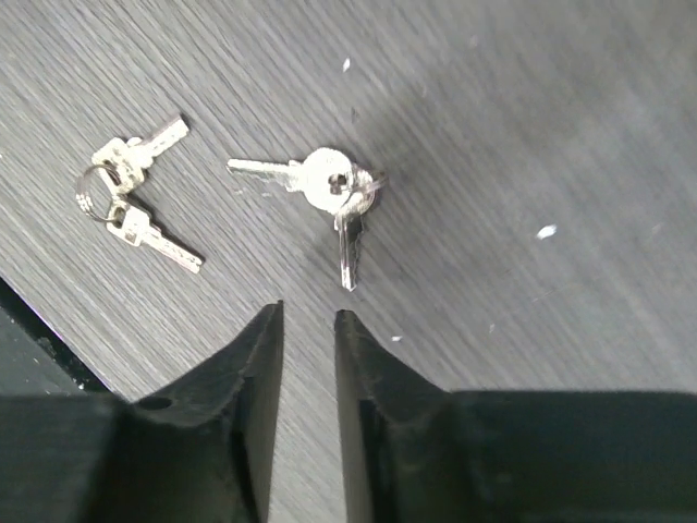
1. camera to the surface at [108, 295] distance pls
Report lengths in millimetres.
The depth is 190 millimetres.
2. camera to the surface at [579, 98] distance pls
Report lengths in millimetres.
The depth is 136 millimetres.
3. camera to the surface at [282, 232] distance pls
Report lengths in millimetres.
The depth is 166 millimetres.
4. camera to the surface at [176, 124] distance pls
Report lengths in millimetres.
The depth is 156 millimetres.
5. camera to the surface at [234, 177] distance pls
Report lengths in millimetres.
The depth is 162 millimetres.
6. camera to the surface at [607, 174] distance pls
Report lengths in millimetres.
The depth is 143 millimetres.
